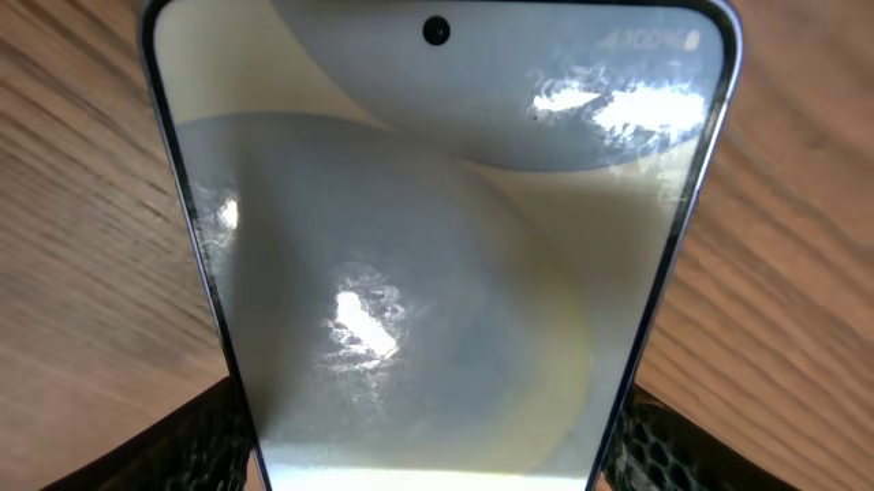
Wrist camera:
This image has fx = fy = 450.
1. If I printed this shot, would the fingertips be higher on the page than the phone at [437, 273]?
No.
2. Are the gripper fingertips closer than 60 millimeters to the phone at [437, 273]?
Yes.
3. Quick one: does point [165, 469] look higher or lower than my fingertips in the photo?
Lower.
